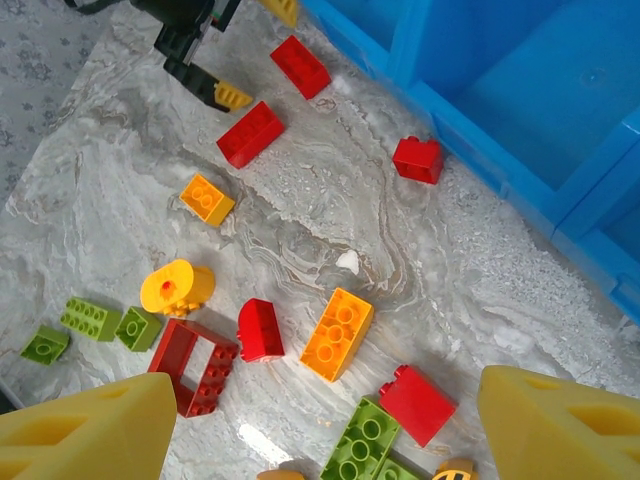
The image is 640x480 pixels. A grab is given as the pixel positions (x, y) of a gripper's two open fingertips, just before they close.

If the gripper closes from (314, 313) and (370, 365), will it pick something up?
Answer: Yes

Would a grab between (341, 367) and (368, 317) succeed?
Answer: No

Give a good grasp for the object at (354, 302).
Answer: [[315, 318], [372, 353]]

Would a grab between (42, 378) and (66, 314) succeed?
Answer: Yes

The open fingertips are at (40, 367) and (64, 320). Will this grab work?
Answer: Yes

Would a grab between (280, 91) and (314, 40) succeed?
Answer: No

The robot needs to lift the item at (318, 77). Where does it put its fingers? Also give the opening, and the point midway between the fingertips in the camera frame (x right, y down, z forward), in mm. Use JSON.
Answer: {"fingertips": [[302, 36], [320, 100]], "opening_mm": 89, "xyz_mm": [-10, -175, 392]}

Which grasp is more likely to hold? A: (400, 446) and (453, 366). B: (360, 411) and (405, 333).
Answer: A

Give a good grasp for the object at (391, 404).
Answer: [[393, 429], [444, 369]]

